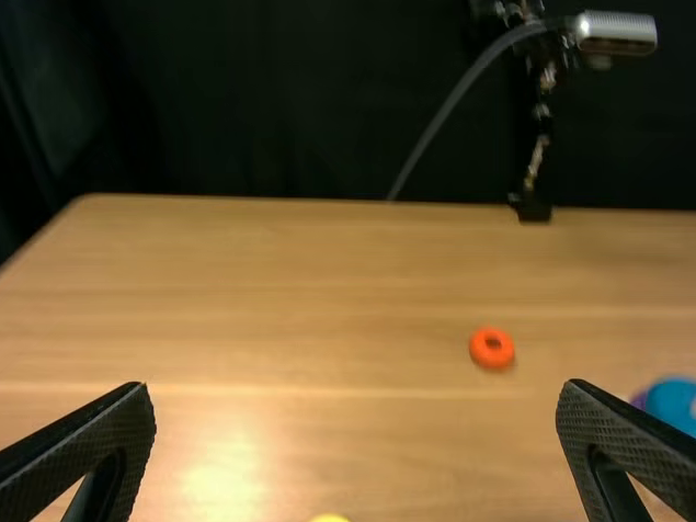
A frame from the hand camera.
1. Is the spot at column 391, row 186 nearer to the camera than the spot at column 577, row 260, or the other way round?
the spot at column 577, row 260
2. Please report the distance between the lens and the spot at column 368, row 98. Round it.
approximately 0.72 m
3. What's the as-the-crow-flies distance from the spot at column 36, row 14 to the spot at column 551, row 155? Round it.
approximately 0.84 m
